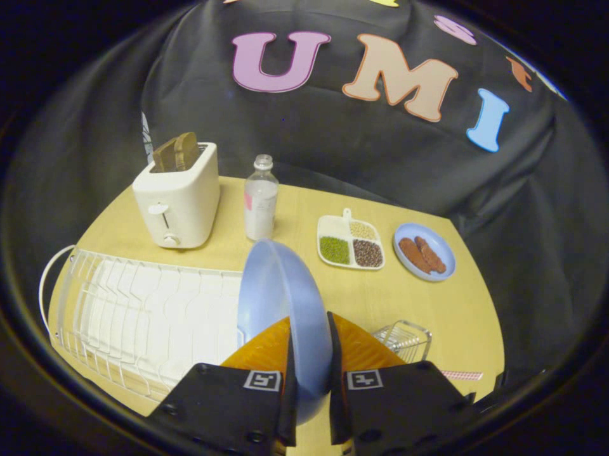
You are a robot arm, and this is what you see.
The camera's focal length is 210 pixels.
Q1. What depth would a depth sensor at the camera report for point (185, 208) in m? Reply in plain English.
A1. Somewhere near 0.309 meters.

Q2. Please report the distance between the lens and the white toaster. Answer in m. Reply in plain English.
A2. Roughly 0.294 meters.

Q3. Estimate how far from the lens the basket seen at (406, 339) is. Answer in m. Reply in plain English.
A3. Roughly 0.305 meters from the viewpoint.

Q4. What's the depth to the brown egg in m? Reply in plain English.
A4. No brown egg in view, so I can't say.

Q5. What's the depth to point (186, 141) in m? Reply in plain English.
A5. It's 0.338 meters away.

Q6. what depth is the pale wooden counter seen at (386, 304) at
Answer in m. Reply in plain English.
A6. Around 0.365 meters.

